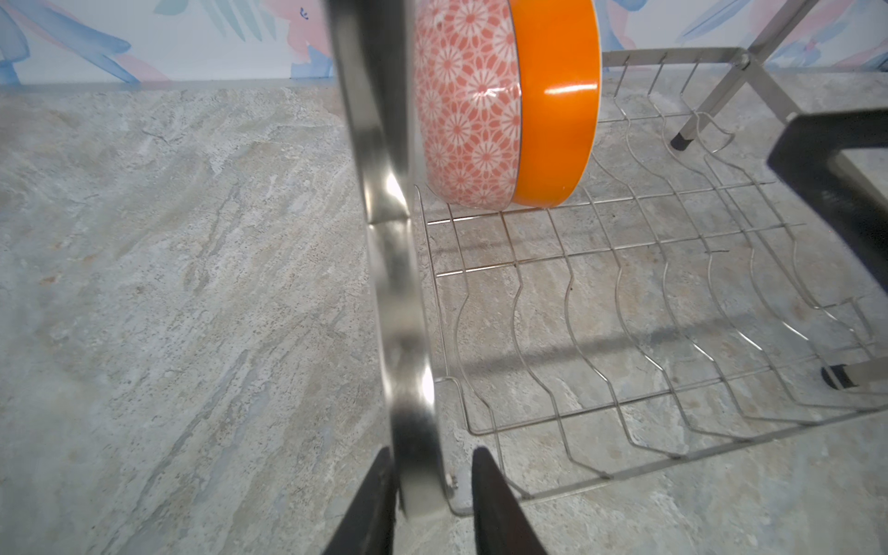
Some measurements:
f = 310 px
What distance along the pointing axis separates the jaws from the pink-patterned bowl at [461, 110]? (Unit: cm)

roughly 9.7 cm

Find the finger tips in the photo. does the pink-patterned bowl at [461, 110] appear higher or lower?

higher

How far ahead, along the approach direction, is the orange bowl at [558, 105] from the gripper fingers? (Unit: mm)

roughly 97 mm

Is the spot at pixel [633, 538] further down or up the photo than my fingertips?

down

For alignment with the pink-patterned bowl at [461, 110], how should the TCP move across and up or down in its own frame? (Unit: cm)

right 1.3 cm; up 9.0 cm

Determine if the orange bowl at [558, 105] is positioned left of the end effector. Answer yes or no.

no

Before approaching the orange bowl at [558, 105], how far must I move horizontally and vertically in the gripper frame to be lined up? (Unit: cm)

right 5.7 cm; up 9.2 cm

